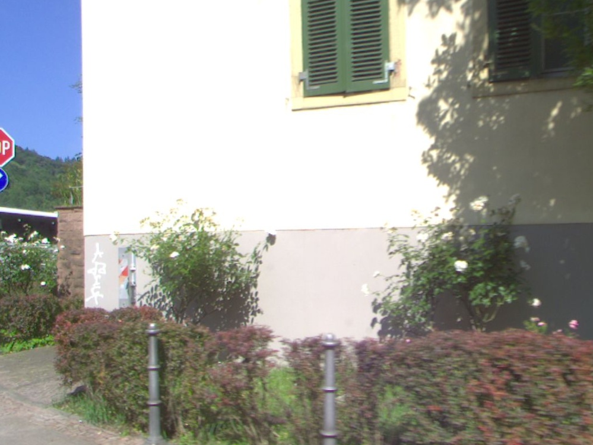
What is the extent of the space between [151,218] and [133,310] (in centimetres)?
115

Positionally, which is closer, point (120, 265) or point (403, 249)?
point (403, 249)

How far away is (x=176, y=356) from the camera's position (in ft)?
14.5

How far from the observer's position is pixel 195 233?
23.4ft

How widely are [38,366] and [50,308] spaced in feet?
7.97

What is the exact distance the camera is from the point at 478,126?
609cm

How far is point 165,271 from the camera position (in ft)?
23.3

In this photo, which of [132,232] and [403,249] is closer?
[403,249]

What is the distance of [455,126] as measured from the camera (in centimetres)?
621

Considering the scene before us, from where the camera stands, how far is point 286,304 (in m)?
6.83

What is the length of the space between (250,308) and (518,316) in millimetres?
3060

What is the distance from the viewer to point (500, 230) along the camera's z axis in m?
5.62

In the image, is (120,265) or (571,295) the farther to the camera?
(120,265)

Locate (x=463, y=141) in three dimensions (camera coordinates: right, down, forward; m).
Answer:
(1.77, -0.82, 6.15)

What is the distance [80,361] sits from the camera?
5.60 meters

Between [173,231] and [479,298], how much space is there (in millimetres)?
3713

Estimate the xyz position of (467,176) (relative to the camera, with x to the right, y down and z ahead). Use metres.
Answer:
(1.81, -0.47, 6.12)

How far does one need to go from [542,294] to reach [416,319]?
4.48 ft

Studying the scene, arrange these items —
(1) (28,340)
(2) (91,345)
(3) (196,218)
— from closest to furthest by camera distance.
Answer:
(2) (91,345) → (3) (196,218) → (1) (28,340)

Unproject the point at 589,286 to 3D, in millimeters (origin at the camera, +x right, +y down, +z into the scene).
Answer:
(2925, 604, 5624)

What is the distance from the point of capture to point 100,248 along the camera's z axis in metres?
7.89

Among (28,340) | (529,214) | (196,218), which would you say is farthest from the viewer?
(28,340)

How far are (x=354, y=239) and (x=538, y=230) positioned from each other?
6.41 feet
